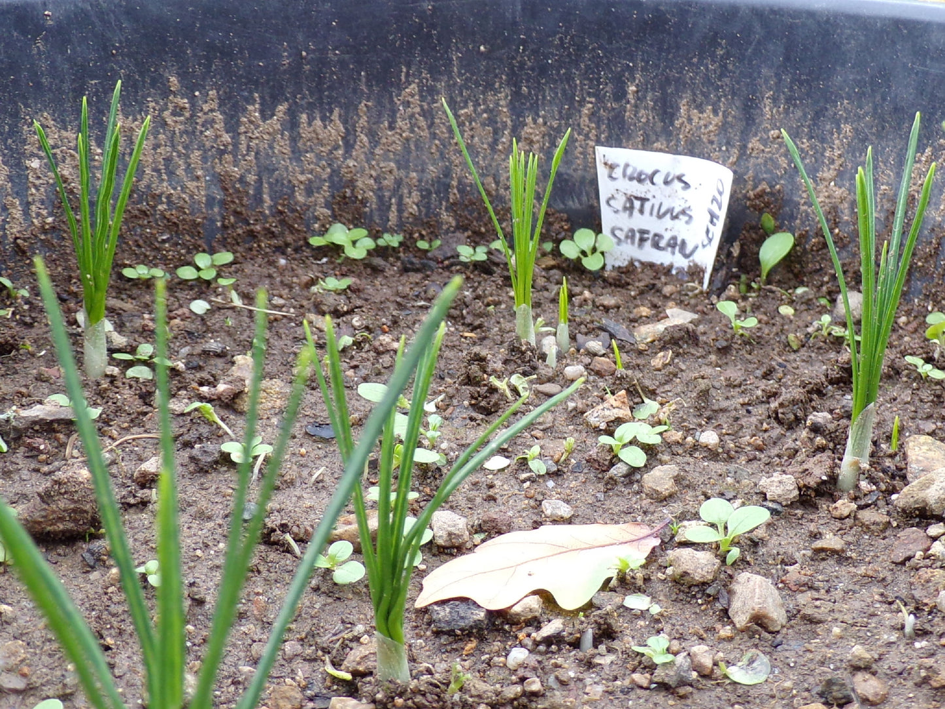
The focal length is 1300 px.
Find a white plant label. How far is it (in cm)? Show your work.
Position in the image: (662, 206)
Endpoints: (597, 176), (720, 235)
Apparent size = √((720 − 597)² + (235 − 176)²) = 136 px
Physical size ≈ 4.7 cm
Depth = focal length × physical size / apparent size = 1300 × 4.7 / 136 = 44.9 cm
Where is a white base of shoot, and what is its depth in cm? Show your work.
Position in the image: (856, 449)
Endpoints: (843, 492), (870, 403)
Apparent size = √((870 − 843)² + (492 − 403)²) = 93 px
Physical size ≈ 2.4 cm
Depth = focal length × physical size / apparent size = 1300 × 2.4 / 93 = 33.5 cm
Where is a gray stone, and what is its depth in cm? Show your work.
Position in the image: (756, 603)
Endpoints: (732, 581), (783, 626)
Apparent size = √((783 − 732)² + (626 − 581)²) = 68 px
Physical size ≈ 1.6 cm
Depth = focal length × physical size / apparent size = 1300 × 1.6 / 68 = 30.6 cm
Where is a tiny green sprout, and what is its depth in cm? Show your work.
Position in the image: (726, 524)
Endpoints: (686, 537), (770, 513)
Apparent size = √((770 − 686)² + (537 − 513)²) = 87 px
Physical size ≈ 2.1 cm
Depth = focal length × physical size / apparent size = 1300 × 2.1 / 87 = 31.4 cm
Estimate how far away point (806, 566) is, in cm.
31.5
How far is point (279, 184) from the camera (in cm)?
45.0
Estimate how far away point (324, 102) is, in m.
0.442
